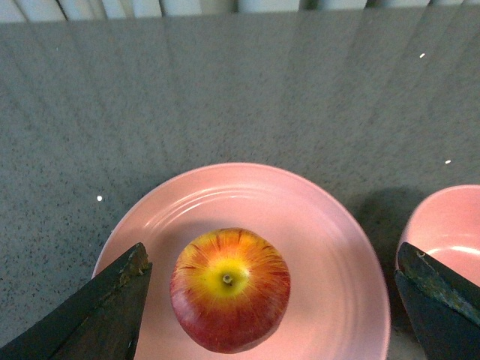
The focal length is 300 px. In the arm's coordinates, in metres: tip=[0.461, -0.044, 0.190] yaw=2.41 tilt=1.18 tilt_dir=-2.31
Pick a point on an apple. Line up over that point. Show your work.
Apple: at (229, 289)
Going straight down, the gripper lands at: (251, 305)
Gap right in the picture ≈ -0.012 m
Gap up in the picture ≈ 0.008 m
Picture right, in the arm's axes = (cos(yaw), sin(yaw)) = (cos(2.41), sin(2.41)) = (-0.744, 0.668)
Picture up, in the arm's axes = (-sin(yaw), cos(yaw)) = (-0.668, -0.744)
Move = gap right × picture right + gap up × picture up = -0.012 × (-0.744, 0.668) + 0.008 × (-0.668, -0.744) = (0.004, -0.014) m
Goal = tip + move = (0.461, -0.044) + (0.004, -0.014) = (0.465, -0.058) m
Length of the move = √(0.004² + (-0.014)²) = 0.015 m
Lined up before the move (within 0.02 m)? 0.015 < 0.02, so yes
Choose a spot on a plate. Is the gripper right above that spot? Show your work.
Plate: at (330, 247)
Going straight down, the gripper lands at: (251, 305)
Gap right in the picture ≈ 0.066 m
Gap up in the picture ≈ 0.059 m
Picture right, in the arm's axes = (cos(yaw), sin(yaw)) = (cos(2.41), sin(2.41)) = (-0.744, 0.668)
Picture up, in the arm's axes = (-sin(yaw), cos(yaw)) = (-0.668, -0.744)
Move = gap right × picture right + gap up × picture up = 0.066 × (-0.744, 0.668) + 0.059 × (-0.668, -0.744) = (-0.089, 0.000) m
Goal = tip + move = (0.461, -0.044) + (-0.089, 0.000) = (0.372, -0.044) m
Length of the move = √((-0.089)² + 0.000²) = 0.089 m
Lined up (within 0.02 m)? 0.089 ≥ 0.02, so no
